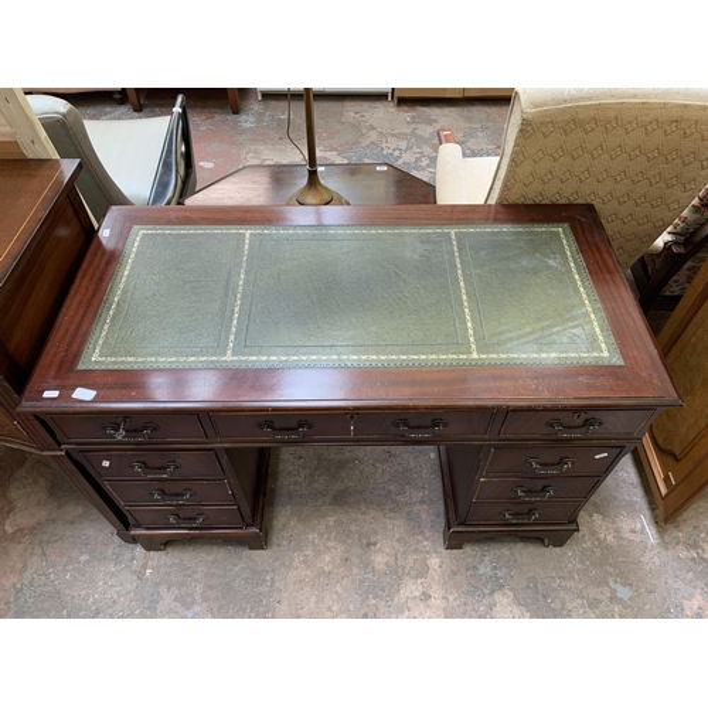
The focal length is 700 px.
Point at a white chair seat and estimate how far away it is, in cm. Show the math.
Location: (130, 152)
Edge pixels: (119, 121), (146, 203)
Size in pixels = √((146 − 119)² + (203 − 121)²) = 86 px
True size ≈ 28.3 cm
Depth = focal length × true size ÷ size in pixels = 700 × 28.3 ÷ 86 = 230.3 cm
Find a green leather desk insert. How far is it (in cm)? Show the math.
Location: (351, 296)
Edge pixels: (105, 300), (594, 296)
Size in pixels = √((594 − 105)² + (300 − 296)²) = 489 px
True size ≈ 102.7 cm
Depth = focal length × true size ÷ size in pixels = 700 × 102.7 ÷ 489 = 147.0 cm
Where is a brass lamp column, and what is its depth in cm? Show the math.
Location: (313, 179)
Edge pixels: (306, 89), (317, 206)
Size in pixels = √((317 − 306)² + (206 − 89)²) = 118 px
True size ≈ 34.9 cm
Depth = focal length × true size ÷ size in pixels = 700 × 34.9 ÷ 118 = 207.0 cm
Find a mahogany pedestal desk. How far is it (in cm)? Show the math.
Location: (350, 358)
Edge pixels: (38, 364), (656, 353)
Size in pixels = √((656 − 38)² + (364 − 353)²) = 618 px
True size ≈ 128.0 cm
Depth = focal length × true size ÷ size in pixels = 700 × 128.0 ÷ 618 = 145.0 cm
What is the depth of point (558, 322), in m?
1.436
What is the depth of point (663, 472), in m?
1.887
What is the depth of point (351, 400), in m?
1.332
